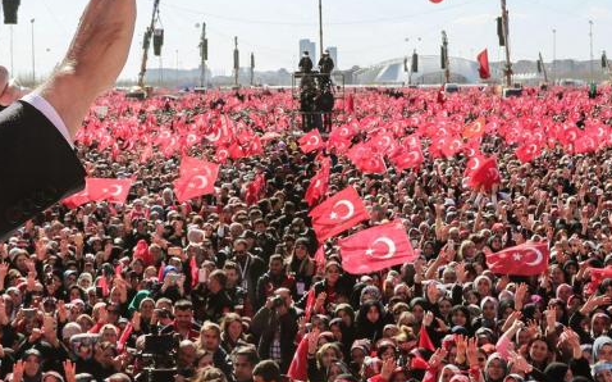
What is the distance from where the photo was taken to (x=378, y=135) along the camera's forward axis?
2446 centimetres

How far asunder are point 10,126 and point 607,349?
8.96 m

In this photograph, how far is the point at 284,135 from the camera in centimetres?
3587

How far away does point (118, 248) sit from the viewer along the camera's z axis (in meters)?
14.9

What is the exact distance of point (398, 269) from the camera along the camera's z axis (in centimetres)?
1295

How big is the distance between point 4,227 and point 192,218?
1498 centimetres

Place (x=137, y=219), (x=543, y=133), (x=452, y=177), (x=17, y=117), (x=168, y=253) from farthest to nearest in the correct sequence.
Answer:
(x=543, y=133) > (x=452, y=177) > (x=137, y=219) > (x=168, y=253) > (x=17, y=117)

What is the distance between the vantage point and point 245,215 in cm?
1587

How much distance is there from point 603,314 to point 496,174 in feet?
29.3

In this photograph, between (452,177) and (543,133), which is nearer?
(452,177)

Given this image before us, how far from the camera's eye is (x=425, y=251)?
15.2m

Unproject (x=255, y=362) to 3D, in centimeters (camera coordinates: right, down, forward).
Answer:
(-44, 147, 878)

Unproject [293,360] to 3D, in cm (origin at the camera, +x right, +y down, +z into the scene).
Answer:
(-12, 153, 927)

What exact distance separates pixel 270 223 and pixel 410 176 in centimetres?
613

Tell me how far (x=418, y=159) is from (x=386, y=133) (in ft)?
8.66

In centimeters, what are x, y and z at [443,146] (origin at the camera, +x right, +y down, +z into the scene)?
(313, -102, 2346)

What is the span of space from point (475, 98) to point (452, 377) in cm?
4482

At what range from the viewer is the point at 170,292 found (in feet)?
38.2

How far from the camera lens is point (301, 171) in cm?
2394

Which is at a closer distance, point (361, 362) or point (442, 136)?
point (361, 362)

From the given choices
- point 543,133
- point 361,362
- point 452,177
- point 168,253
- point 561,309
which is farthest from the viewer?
point 543,133

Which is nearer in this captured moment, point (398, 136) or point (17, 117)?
point (17, 117)

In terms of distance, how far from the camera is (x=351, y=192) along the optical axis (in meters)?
13.8
